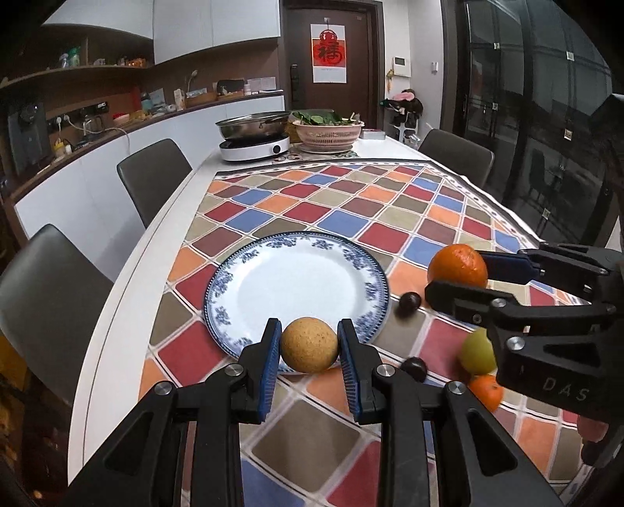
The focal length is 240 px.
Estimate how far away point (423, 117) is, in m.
1.70
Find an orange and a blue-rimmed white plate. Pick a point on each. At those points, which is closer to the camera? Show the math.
Orange: at (460, 263), depth ≈ 11.7 cm
Blue-rimmed white plate: at (287, 277), depth ≈ 30.4 cm
Compare the depths: 11.7 < 30.4
Closer: orange
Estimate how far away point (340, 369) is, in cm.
21.0
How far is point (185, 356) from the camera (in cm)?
22.0
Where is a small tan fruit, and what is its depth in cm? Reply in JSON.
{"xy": [308, 342], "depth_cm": 10.2}
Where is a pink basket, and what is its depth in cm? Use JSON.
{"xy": [319, 136], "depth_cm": 68.3}
